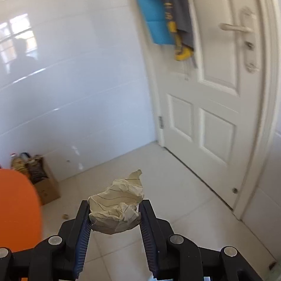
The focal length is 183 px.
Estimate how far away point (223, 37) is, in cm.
46.6
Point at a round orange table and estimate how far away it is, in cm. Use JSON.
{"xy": [0, 215], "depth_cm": 31.2}
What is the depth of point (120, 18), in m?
0.909
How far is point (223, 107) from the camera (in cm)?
66.4
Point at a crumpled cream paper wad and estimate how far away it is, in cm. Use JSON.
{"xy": [118, 205], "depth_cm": 11.5}
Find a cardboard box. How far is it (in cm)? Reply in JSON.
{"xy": [47, 186], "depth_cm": 115.3}
